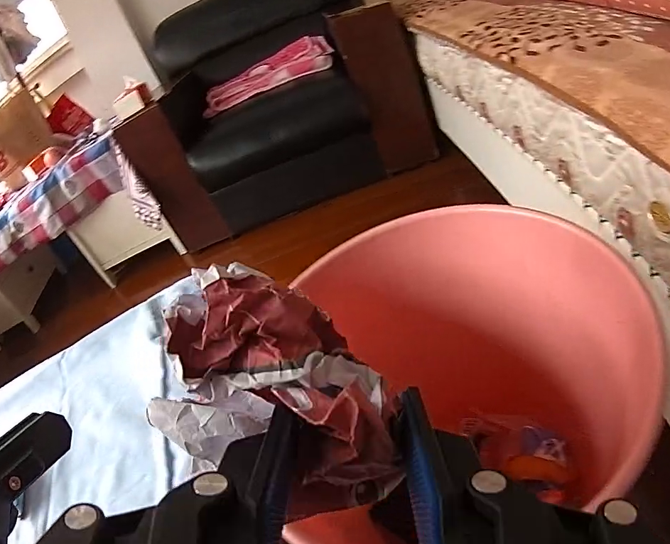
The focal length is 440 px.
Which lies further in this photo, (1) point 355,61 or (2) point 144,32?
(2) point 144,32

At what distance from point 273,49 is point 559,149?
1252 mm

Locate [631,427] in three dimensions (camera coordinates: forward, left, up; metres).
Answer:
(0.170, -0.147, -0.075)

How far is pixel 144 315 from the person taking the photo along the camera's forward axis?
0.365 meters

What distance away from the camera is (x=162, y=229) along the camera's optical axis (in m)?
1.462

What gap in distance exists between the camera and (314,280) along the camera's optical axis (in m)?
0.284

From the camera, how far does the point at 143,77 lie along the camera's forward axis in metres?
1.645

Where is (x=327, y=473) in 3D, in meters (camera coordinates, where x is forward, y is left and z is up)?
(0.100, 0.002, -0.049)

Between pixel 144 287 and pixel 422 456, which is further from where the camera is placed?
pixel 144 287

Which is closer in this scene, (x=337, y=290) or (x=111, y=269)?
(x=337, y=290)

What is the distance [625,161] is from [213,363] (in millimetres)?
500

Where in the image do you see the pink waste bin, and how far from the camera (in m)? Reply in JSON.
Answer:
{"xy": [533, 308], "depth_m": 0.282}

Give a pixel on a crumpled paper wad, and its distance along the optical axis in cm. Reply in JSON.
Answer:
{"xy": [277, 358], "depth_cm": 11.2}

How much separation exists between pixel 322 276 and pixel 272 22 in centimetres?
154.0

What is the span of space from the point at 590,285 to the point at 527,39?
553mm

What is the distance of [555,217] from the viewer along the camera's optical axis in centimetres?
23.1

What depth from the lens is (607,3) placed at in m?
0.564

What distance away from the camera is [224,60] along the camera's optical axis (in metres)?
1.511

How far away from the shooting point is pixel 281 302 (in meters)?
0.117
